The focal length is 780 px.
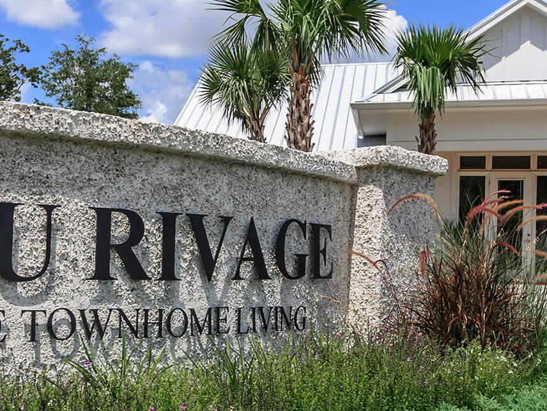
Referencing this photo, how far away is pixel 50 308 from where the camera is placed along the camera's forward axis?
16.2ft

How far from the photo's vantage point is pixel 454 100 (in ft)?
57.8

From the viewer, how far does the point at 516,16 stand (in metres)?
19.1

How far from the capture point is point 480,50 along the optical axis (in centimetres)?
1762

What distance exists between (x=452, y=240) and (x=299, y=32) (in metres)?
7.79

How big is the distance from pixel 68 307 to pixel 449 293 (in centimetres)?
398

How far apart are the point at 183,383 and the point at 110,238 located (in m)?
1.13

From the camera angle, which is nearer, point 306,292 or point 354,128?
point 306,292

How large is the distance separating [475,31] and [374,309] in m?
12.7

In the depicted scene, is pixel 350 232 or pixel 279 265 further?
pixel 350 232

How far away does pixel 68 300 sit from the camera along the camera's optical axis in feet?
16.4

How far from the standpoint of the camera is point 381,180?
7.69 m

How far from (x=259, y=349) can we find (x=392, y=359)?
3.55ft

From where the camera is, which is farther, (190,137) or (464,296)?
(464,296)

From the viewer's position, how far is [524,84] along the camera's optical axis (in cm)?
1876

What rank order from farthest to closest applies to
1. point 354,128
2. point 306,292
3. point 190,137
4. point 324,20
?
point 354,128
point 324,20
point 306,292
point 190,137

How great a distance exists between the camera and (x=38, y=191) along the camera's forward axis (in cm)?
491

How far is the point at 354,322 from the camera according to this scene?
24.6 ft

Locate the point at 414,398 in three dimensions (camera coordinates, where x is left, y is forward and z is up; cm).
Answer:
(-103, 583, -144)

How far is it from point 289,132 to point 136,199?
1064cm

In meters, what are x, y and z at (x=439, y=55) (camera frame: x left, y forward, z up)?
(-3.12, 15.82, 2.83)

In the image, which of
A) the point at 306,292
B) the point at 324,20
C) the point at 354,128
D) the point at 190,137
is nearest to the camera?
the point at 190,137

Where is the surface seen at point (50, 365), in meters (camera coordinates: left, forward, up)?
(1.46, 4.88, -1.05)
